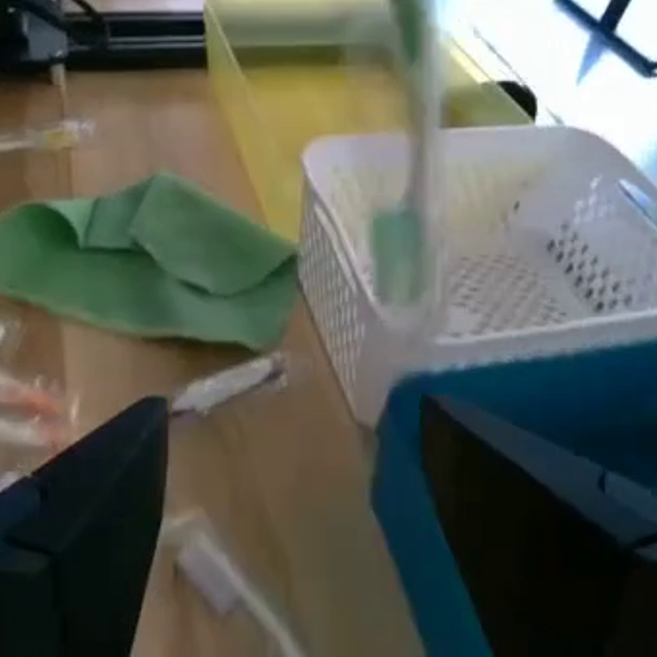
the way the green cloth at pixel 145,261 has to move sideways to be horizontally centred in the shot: right.
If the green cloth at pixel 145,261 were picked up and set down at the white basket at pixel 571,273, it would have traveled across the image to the right.
